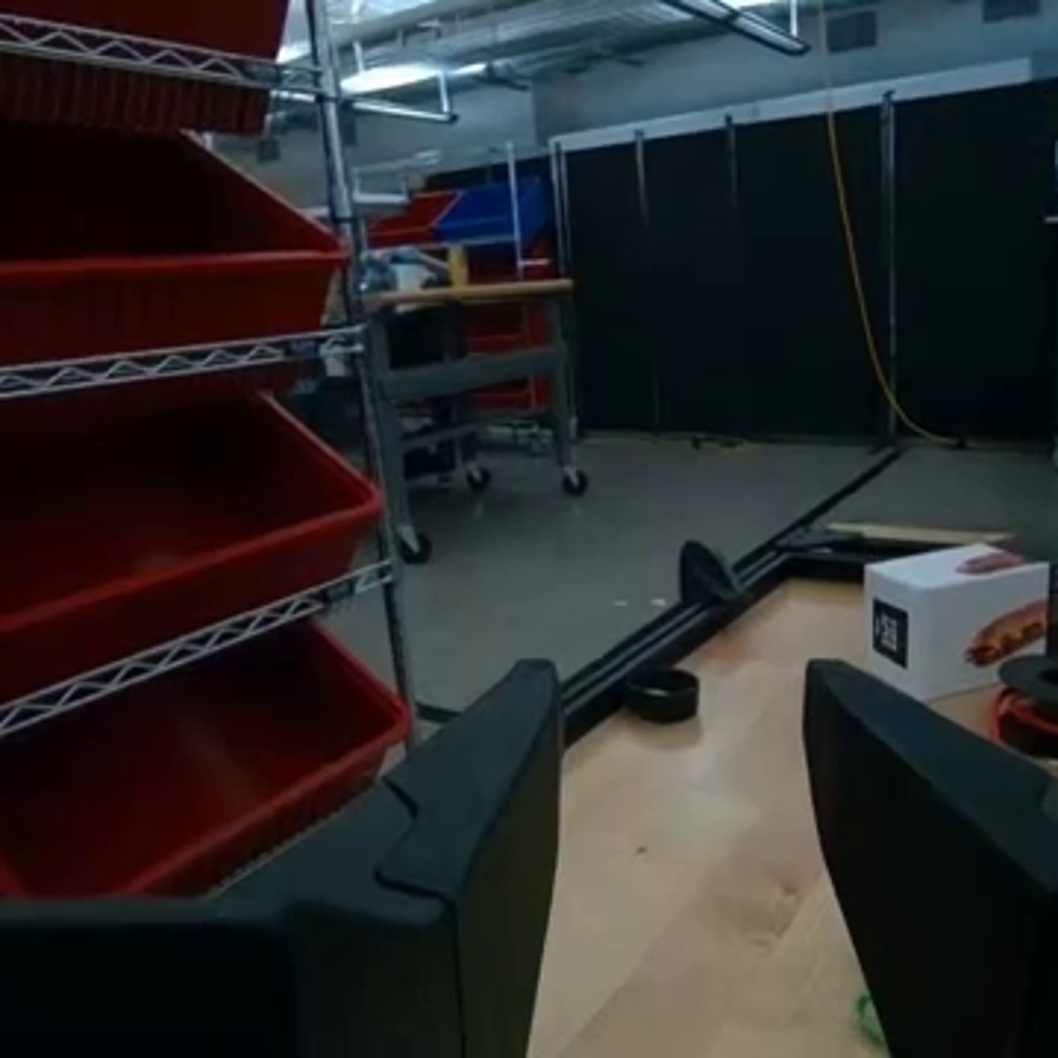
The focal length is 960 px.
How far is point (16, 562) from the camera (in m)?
1.067
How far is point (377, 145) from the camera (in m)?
5.458
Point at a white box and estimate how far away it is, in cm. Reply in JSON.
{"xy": [959, 621], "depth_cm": 55.7}
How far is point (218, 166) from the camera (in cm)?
132.2
